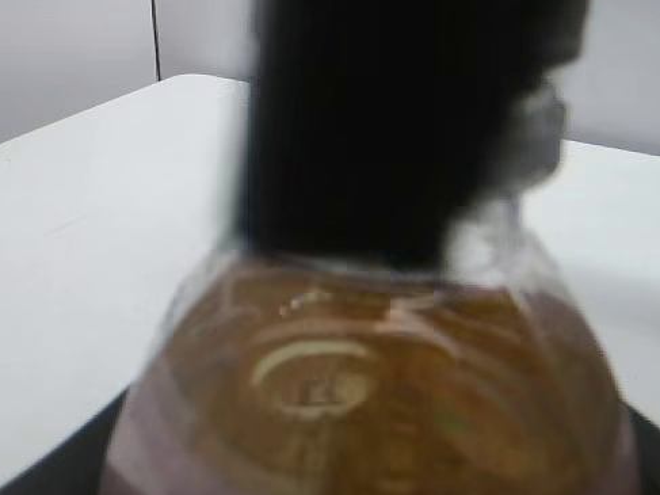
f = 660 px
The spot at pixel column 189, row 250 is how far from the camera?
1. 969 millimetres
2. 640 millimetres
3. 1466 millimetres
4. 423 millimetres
4.
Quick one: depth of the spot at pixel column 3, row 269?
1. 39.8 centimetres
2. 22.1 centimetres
1.
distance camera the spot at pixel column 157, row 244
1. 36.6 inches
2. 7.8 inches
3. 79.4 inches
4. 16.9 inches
4.
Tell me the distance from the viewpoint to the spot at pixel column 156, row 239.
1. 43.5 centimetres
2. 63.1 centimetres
1.
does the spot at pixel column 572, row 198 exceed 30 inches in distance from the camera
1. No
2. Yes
1.
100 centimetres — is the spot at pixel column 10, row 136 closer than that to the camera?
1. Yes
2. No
1.
